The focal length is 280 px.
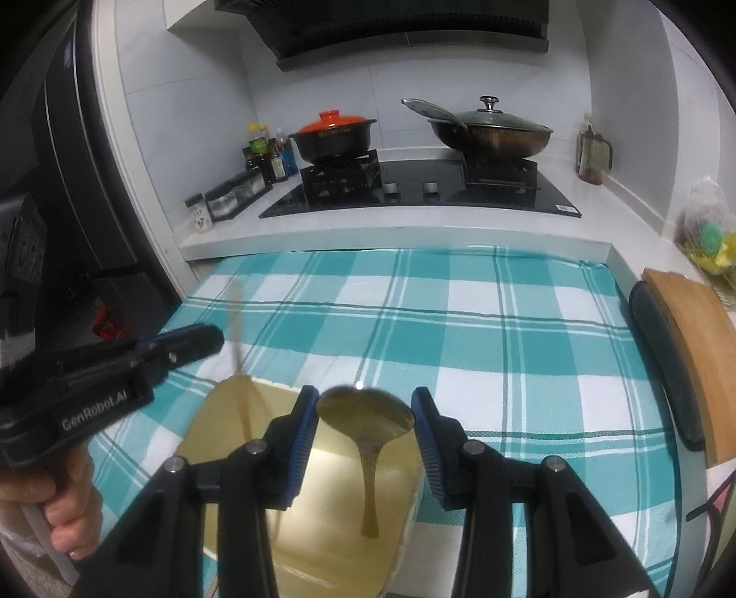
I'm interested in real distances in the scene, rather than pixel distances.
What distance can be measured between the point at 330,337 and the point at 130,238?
0.706 m

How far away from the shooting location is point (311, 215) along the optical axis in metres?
0.596

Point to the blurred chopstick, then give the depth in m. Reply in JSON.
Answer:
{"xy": [239, 349], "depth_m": 0.401}

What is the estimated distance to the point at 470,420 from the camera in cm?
26.4

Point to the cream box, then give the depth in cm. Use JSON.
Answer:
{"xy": [322, 528], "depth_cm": 20.5}

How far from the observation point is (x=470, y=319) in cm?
36.5

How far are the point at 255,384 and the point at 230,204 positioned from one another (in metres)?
0.718

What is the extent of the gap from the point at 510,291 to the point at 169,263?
0.810m

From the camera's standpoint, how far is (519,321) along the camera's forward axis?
344mm

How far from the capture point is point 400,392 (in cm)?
30.5

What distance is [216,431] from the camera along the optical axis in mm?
185

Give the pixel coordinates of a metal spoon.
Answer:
[368, 418]

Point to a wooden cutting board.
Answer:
[695,349]

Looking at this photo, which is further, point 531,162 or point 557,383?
point 531,162

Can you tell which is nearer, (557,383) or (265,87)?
(557,383)

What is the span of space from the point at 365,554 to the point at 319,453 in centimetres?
11.5

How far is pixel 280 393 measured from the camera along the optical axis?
18.8 centimetres

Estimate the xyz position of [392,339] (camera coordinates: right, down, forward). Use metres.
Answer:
(0.037, 0.027, 0.364)

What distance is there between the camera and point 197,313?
49.8cm

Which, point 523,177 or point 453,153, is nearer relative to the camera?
point 523,177

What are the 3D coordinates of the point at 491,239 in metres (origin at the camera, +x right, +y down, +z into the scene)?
(0.223, -0.137, 0.445)
